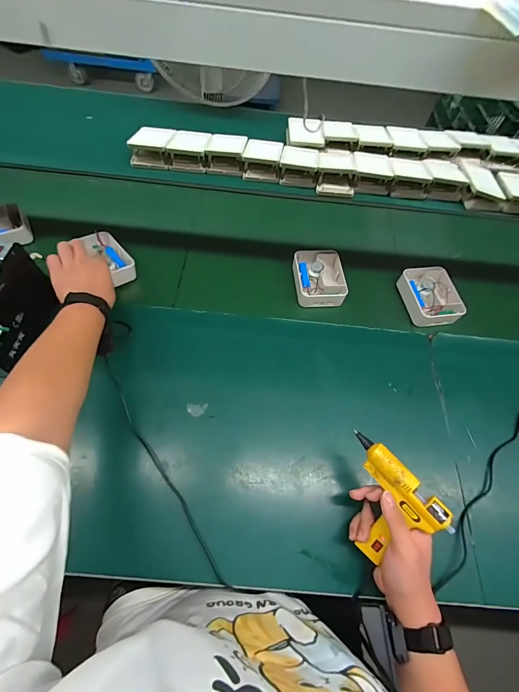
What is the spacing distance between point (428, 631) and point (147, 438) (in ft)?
1.506

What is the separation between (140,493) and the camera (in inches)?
20.52

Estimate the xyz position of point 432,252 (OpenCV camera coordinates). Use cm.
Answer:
(44.7, -24.1, 80.7)

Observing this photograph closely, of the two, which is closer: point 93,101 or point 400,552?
point 400,552

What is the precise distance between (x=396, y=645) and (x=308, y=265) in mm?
621

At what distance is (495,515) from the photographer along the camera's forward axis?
48.9cm

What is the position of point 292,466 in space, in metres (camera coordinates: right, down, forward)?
(0.054, 0.194, 0.502)

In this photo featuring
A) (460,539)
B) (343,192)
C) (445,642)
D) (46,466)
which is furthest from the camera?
(343,192)

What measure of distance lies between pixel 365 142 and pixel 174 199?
1.939ft

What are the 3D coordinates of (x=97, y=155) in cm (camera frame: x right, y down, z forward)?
(-58.1, -68.7, 112.0)

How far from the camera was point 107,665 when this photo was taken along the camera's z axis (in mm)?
208

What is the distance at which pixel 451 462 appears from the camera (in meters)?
0.523

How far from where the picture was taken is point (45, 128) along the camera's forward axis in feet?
3.355

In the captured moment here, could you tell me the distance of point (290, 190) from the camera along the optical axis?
86.0 cm

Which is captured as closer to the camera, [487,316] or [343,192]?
[343,192]

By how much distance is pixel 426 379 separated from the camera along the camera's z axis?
1.934ft

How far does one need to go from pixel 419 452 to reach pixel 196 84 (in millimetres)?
1298

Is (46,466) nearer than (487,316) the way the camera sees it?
Yes

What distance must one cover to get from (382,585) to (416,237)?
74.4 centimetres

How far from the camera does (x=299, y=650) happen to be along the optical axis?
13.38 inches

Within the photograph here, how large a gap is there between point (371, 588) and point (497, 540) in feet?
0.709

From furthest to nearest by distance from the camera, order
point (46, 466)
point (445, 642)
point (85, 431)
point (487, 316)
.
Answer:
1. point (487, 316)
2. point (85, 431)
3. point (445, 642)
4. point (46, 466)

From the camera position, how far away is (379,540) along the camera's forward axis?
413 millimetres
